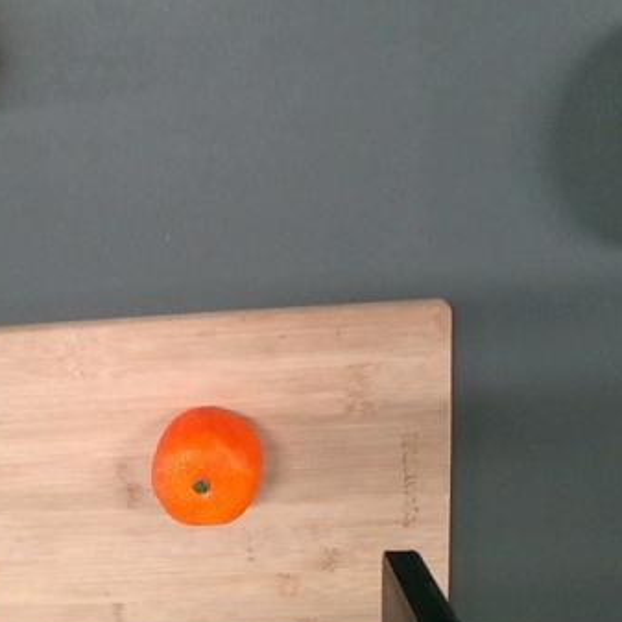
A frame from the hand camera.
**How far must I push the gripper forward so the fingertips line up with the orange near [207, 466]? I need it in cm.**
About 25.0 cm.

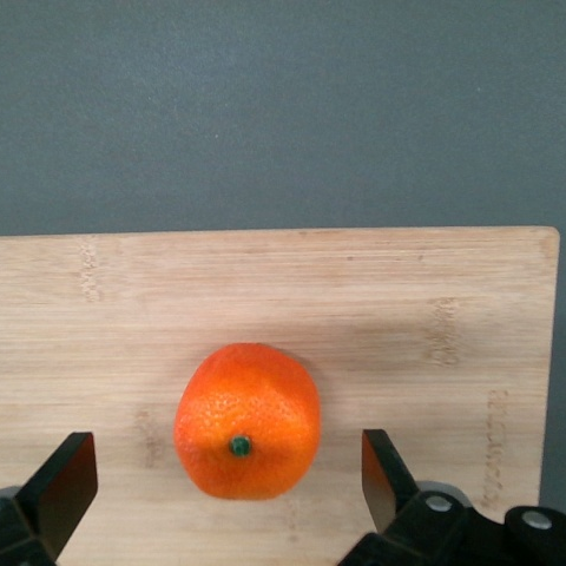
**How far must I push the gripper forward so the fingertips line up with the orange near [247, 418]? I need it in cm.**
About 2.6 cm.

